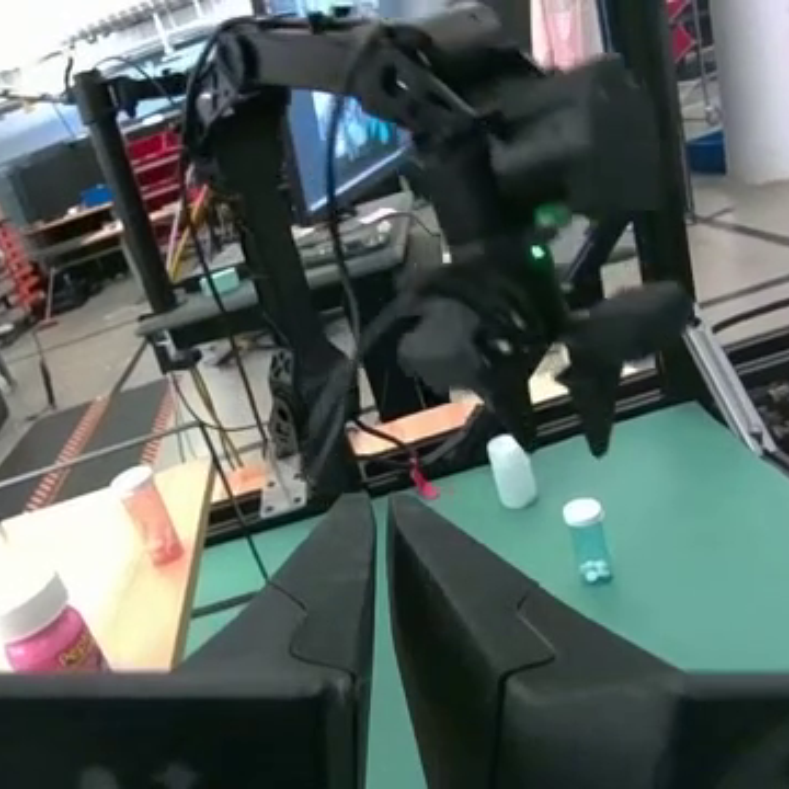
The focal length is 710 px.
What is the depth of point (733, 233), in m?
3.291
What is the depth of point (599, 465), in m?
0.659
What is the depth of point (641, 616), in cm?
48.7
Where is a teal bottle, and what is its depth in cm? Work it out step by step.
Location: (588, 540)
Edge pixels: (579, 497), (600, 582)
Size in pixels = √((600 - 579)² + (582 - 497)²) = 88 px
Physical size ≈ 6.6 cm
Depth = focal length × physical size / size in pixels = 710 × 6.6 / 88 = 53.2 cm
